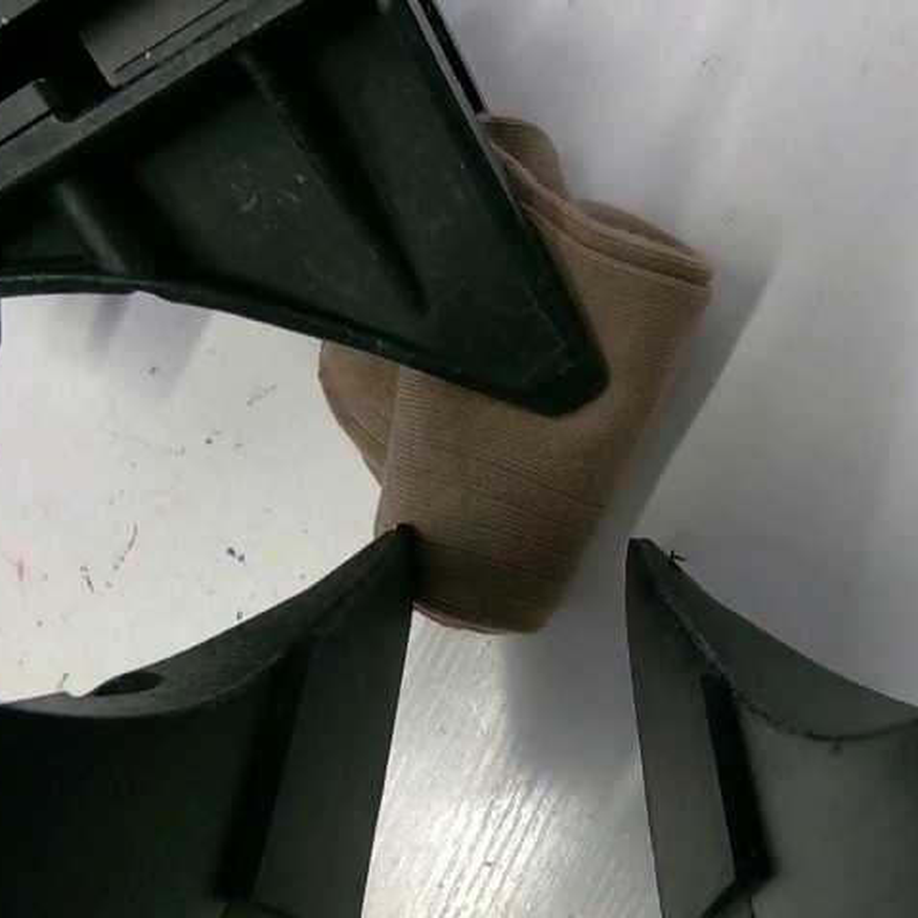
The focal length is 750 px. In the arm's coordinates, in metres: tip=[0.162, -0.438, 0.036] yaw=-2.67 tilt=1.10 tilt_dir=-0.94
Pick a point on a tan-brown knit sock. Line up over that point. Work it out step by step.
Tan-brown knit sock: at (503, 488)
Spot straight below the gripper: (520, 552)
Gap right in the image ≈ -0.002 m
Gap up in the image ≈ 0.012 m
Image right, in the arm's axes = (cos(yaw), sin(yaw)) = (cos(-2.67), sin(-2.67)) = (-0.891, -0.454)
Image up, in the arm's axes = (-sin(yaw), cos(yaw)) = (0.454, -0.891)
Move = gap right × image right + gap up × image up = -0.002 × (-0.891, -0.454) + 0.012 × (0.454, -0.891) = (0.007, -0.010) m
Goal = tip + move = (0.162, -0.438) + (0.007, -0.010) = (0.169, -0.448) m
Distance to move = √(0.007² + (-0.010)²) = 0.012 m
Lined up already (within 0.02 m)? 0.012 < 0.02, so yes
